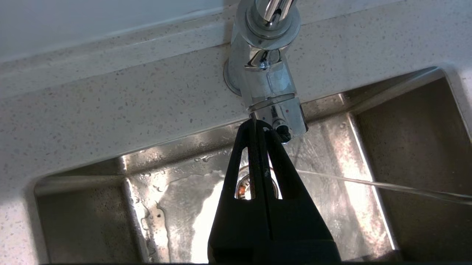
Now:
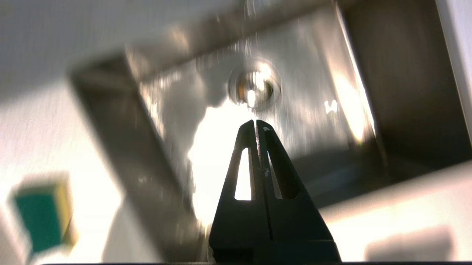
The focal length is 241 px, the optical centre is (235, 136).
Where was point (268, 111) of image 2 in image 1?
hidden
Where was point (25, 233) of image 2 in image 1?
out of view
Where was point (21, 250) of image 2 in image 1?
out of view
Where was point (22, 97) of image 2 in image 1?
out of view
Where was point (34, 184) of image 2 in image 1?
out of view
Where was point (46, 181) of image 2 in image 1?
out of view
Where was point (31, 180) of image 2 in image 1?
out of view
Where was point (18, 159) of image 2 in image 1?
out of view
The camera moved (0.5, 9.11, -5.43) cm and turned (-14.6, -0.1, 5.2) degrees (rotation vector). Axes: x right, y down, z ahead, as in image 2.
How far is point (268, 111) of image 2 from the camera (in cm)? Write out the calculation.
Match in image 1: hidden, so can't triangulate
Depth by eye: about 54.1 cm
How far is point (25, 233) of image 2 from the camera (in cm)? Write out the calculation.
Match in image 1: out of view, so can't triangulate
Depth by eye: about 30.9 cm
